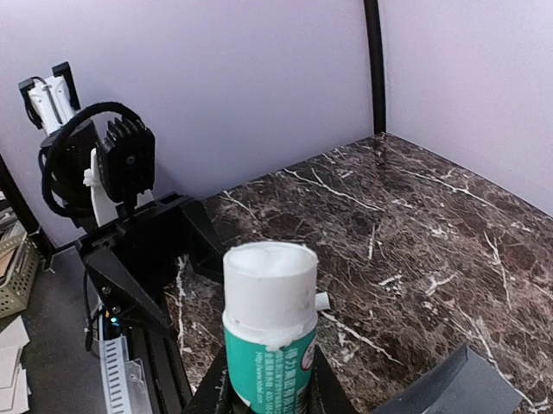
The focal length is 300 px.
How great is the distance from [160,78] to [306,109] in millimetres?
382

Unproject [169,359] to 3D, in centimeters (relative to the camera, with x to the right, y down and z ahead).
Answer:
(-13.8, 21.2, 36.1)

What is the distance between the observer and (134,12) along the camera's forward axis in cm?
46.8

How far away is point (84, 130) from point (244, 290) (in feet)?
0.79

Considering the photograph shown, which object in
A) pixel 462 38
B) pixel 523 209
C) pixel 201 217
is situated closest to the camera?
pixel 201 217

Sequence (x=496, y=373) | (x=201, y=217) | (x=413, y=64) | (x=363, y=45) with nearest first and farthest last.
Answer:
(x=201, y=217), (x=496, y=373), (x=413, y=64), (x=363, y=45)

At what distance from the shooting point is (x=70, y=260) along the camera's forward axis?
574 mm

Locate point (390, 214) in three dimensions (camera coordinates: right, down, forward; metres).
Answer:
(0.229, 0.012, 0.527)

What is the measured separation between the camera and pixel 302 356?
0.06 metres

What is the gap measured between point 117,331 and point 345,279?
37.1cm

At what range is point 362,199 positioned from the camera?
58.0cm

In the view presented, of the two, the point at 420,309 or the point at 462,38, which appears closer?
the point at 420,309

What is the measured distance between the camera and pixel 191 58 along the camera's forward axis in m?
0.57

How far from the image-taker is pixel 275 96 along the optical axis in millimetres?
698

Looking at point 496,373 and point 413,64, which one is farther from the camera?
point 413,64

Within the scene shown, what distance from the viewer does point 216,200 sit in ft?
2.21

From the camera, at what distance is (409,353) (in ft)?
1.01

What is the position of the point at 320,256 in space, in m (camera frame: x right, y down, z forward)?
(0.084, 0.080, 0.476)

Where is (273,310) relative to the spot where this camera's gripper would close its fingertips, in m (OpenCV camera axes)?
(0.001, -0.031, -0.036)

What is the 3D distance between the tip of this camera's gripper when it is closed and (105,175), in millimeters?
145

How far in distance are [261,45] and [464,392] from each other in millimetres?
741

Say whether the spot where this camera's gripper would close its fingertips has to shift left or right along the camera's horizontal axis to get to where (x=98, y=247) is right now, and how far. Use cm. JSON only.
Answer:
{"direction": "left", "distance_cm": 12.4}

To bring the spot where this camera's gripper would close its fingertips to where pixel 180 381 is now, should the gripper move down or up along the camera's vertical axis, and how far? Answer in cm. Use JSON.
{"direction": "down", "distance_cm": 17.8}

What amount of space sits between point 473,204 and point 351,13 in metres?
0.58

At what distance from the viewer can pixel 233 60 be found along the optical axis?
2.006ft

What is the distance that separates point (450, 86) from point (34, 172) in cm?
98.8

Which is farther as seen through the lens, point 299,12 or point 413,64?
point 413,64
